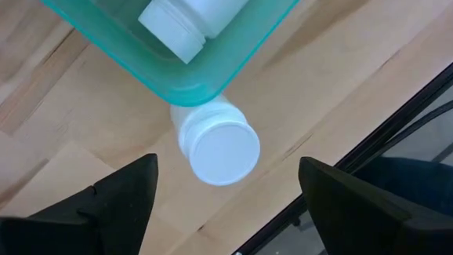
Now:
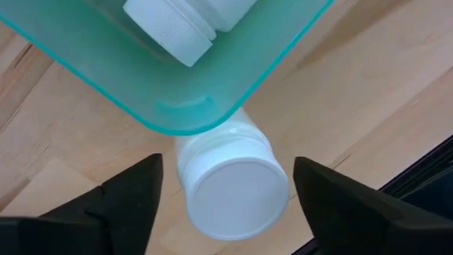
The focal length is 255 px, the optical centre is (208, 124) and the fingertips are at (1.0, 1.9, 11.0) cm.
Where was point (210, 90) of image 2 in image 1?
[202, 80]
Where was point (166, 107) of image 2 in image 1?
[172, 89]
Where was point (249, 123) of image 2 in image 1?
[229, 103]
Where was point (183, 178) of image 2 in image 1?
[185, 143]
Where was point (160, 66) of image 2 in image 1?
[164, 64]
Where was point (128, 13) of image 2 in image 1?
[142, 23]
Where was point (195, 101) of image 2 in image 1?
[192, 86]
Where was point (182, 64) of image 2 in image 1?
[181, 61]
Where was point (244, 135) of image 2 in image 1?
[227, 110]
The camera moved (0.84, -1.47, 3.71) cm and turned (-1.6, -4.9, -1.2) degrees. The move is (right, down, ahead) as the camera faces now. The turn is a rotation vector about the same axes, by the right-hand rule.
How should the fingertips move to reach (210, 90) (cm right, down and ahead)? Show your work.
Match in image 1: (202, 80)
Lens distortion: small
Corrected for the turn = (202, 80) rotated by (1.6, 4.9, 1.2) degrees = (225, 73)
Shift in y = 73 - 90 = -17 px
Pixels from centre = 73 - 124 = -51 px
Depth = (focal length * move down - pixels from centre * move ahead) / shift = (255 * (-1.47) - (-51) * 3.71) / (-17) = (-374.85 - (-189.21)) / (-17) = -185.64 / (-17) = 10.9 cm
Right of the camera = (x - centre x) * depth / focal length = (210 - 208) * 10.9 / 255 = 0.1 cm
Down from the camera = (y - centre y) * depth / focal length = (90 - 124) * 10.9 / 255 = -1.5 cm
From the fingertips = (right, down, depth) - fingertips = (0.1, -1.5, 10.9) - (1.0, 1.9, 11.0) = (-0.9, -3.4, -0.1) cm
Between the fingers? no
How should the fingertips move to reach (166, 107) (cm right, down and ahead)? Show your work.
Match in image 1: (172, 89)
Lens distortion: small
Corrected for the turn = (172, 89) rotated by (1.6, 4.9, 1.2) degrees = (195, 82)
Shift in x = 195 - 166 = 29 px
Pixels from centre = 195 - 208 = -13 px
Depth = (focal length * move right - pixels from centre * move ahead) / shift = (255 * 0.84 - (-13) * 3.71) / 29 = (214.2 - (-48.23)) / 29 = 262.43 / 29 = 9.0 cm
Right of the camera = (x - centre x) * depth / focal length = (166 - 208) * 9.0 / 255 = -1.5 cm
Down from the camera = (y - centre y) * depth / focal length = (107 - 124) * 9.0 / 255 = -0.6 cm
From the fingertips = (right, down, depth) - fingertips = (-1.5, -0.6, 9.0) - (1.0, 1.9, 11.0) = (-2.5, -2.5, -2.0) cm
Between the fingers? no
